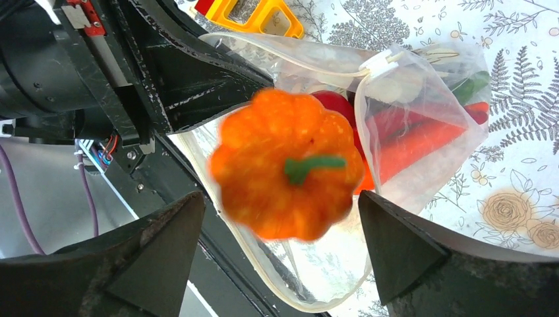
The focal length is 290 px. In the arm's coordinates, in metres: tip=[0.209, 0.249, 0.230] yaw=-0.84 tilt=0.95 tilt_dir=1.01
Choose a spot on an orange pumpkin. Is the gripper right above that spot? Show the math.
Orange pumpkin: pixel (287, 172)
Where the gripper would land: (280, 196)
Error right in the picture ≈ 0.008 m
Error up in the picture ≈ 0.013 m
Picture right, in the arm's axes = (cos(yaw), sin(yaw)) = (cos(-0.84), sin(-0.84)) = (0.667, -0.745)
Picture up, in the arm's axes = (-sin(yaw), cos(yaw)) = (0.745, 0.667)
Move = error right * picture right + error up * picture up = 0.008 * (0.667, -0.745) + 0.013 * (0.745, 0.667) = (0.015, 0.003) m
New position = tip + move = (0.209, 0.249) + (0.015, 0.003) = (0.224, 0.252) m
Distance to move = sqrt(0.015^2 + 0.003^2) = 0.015 m
Lined up (within 0.02 m)? 0.015 < 0.02, so yes
